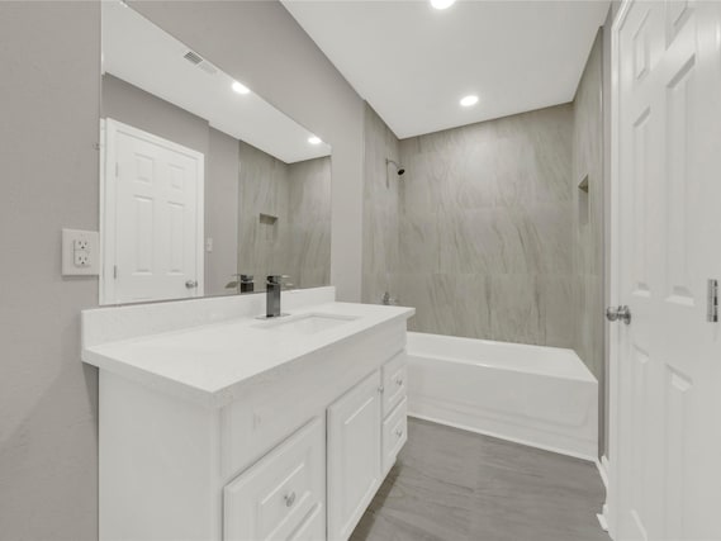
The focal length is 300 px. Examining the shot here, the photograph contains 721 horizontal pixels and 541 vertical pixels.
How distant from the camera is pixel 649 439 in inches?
38.4

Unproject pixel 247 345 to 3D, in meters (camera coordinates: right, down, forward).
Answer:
(-0.33, 0.22, 0.87)

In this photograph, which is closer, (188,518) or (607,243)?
(188,518)

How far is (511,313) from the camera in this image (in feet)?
9.00

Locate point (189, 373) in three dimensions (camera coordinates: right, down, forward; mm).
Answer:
(-362, 217, 626)

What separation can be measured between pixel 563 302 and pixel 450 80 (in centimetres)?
200

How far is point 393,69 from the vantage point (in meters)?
2.07

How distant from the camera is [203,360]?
0.72m

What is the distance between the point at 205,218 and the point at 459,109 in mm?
2363

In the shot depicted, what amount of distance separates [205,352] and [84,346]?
0.34m

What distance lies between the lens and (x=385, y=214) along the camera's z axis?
286 centimetres

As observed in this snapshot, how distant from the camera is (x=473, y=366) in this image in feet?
6.86

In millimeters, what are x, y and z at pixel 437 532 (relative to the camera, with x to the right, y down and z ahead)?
(326, 1111, 1274)

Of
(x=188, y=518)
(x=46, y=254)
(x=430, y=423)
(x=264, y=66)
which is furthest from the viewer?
(x=430, y=423)

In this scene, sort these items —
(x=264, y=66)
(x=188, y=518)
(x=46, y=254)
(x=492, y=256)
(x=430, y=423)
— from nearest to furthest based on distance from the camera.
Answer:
(x=188, y=518), (x=46, y=254), (x=264, y=66), (x=430, y=423), (x=492, y=256)

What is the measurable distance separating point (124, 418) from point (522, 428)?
214 centimetres

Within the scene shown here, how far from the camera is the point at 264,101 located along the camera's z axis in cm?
148

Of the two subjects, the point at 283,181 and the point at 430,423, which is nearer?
the point at 283,181

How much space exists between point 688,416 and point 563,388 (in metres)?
1.23

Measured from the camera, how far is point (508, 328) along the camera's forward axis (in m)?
2.75

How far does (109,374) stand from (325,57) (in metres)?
2.08

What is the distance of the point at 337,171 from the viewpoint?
2050 mm
